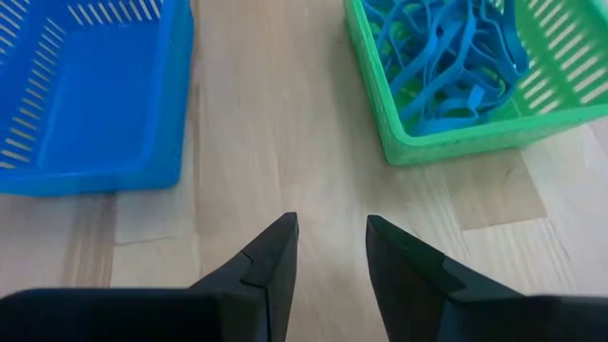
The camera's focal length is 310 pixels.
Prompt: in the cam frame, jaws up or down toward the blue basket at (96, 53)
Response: up

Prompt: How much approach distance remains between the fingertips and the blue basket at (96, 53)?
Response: around 13.2cm

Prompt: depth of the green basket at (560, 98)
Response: around 15.8cm

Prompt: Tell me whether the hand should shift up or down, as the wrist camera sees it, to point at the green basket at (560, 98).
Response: up

